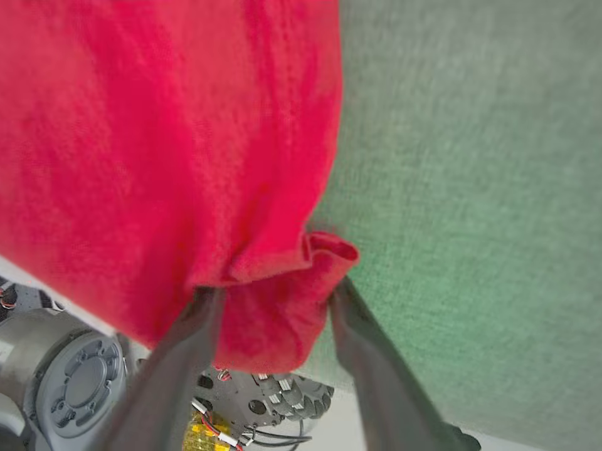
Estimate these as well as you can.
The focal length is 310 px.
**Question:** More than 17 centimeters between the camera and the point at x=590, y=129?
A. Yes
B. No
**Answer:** B

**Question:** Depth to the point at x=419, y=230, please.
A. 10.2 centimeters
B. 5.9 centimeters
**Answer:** A

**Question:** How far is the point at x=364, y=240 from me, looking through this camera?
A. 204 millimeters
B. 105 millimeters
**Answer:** B

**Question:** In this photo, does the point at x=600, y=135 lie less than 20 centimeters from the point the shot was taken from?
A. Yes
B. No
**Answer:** A

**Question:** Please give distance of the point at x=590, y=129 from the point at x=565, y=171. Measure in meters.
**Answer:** 0.011 meters

